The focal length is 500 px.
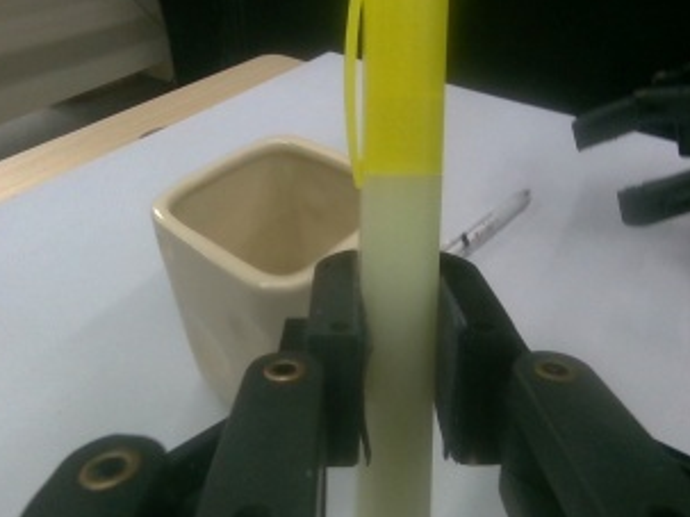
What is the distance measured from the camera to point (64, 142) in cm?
48.0

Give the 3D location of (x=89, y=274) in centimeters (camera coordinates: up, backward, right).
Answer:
(-1.0, -31.2, -16.2)

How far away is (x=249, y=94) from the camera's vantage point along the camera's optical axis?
1.709ft

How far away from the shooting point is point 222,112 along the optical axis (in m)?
0.486

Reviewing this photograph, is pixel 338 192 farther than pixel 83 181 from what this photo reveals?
No

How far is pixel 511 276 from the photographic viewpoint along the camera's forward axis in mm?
319

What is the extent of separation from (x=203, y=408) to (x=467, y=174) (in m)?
0.280

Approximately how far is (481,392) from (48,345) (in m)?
0.272

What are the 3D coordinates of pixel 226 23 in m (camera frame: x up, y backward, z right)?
(0.681, -1.434, -0.344)

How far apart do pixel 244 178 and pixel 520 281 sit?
0.191 metres

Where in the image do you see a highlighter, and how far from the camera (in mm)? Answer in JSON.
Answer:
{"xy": [397, 272], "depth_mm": 80}

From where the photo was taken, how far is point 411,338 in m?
0.082

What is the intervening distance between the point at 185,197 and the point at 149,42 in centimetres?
174.0

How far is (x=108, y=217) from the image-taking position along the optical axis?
0.357m

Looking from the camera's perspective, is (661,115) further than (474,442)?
Yes

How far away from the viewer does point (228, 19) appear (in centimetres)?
142.1

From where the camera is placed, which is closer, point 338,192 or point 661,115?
point 338,192

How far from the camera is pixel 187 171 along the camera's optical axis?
405 mm
